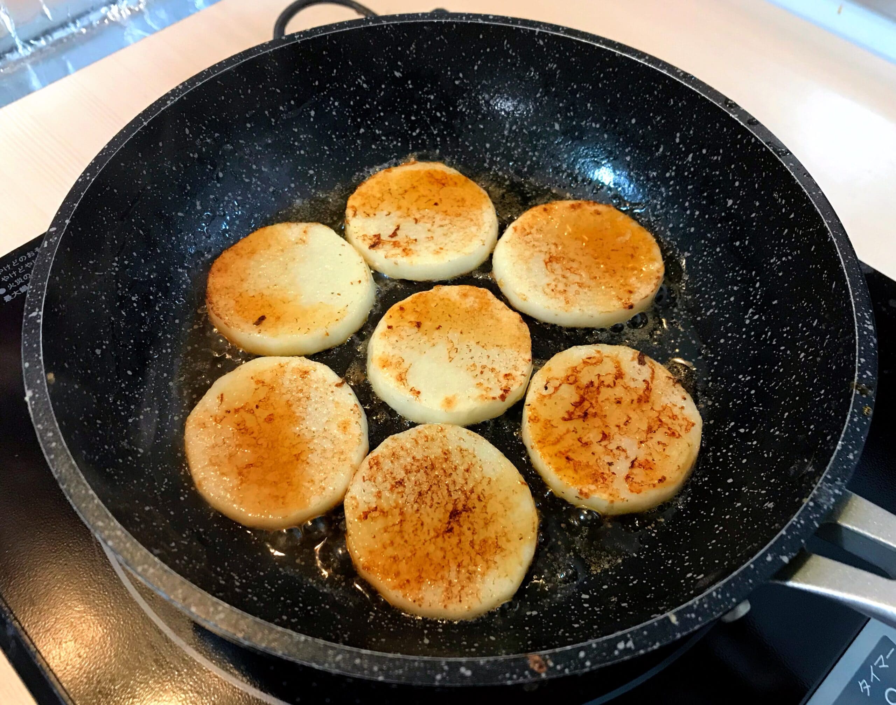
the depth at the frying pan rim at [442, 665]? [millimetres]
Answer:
Around 213 mm.
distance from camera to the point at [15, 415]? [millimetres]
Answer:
It's 303 mm away.
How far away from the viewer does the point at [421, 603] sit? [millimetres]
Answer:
Looks like 262 mm.
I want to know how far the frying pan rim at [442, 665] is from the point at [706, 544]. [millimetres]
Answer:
Roughly 111 mm in a straight line.
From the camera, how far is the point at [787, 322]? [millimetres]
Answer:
309 mm from the camera.
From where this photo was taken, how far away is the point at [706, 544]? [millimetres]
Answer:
Maybe 279 mm.
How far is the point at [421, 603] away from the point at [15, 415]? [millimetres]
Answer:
I'd say 164 mm.
